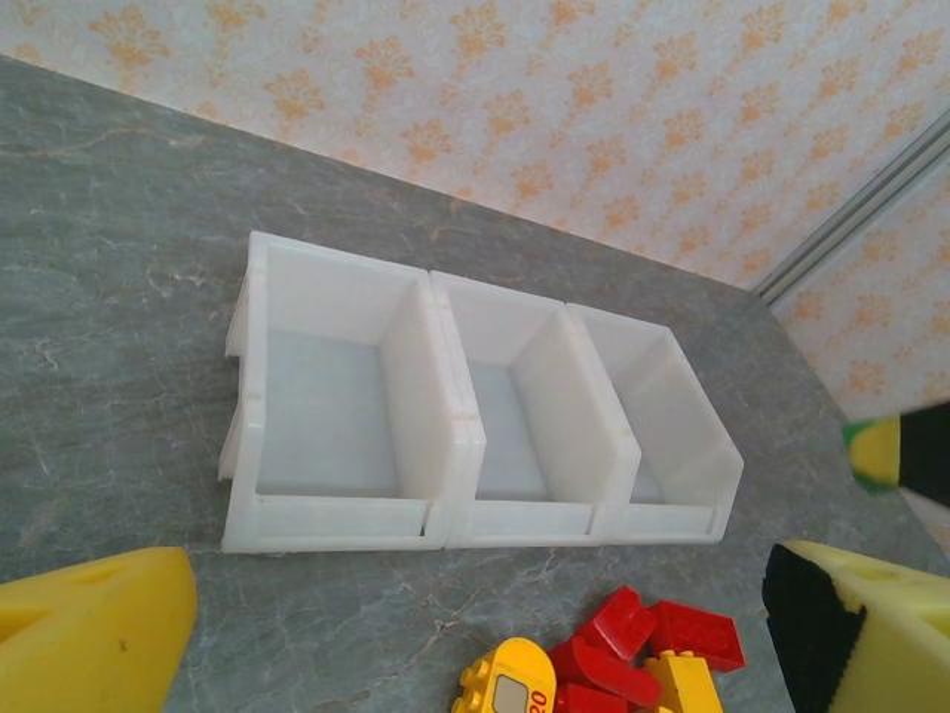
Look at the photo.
In the frame, is the red lego located at (701, 632) right or left of the jaws?
Answer:
right
To line up with the rounded yellow lego located at (512, 679), should the gripper sidestep left or right?
Answer:
right
As seen in this image, should the gripper go up or down to move away from the block located at (685, 676)?
Answer:
up
The block located at (685, 676) fixed: must the gripper move left to align with it?
Answer:
no
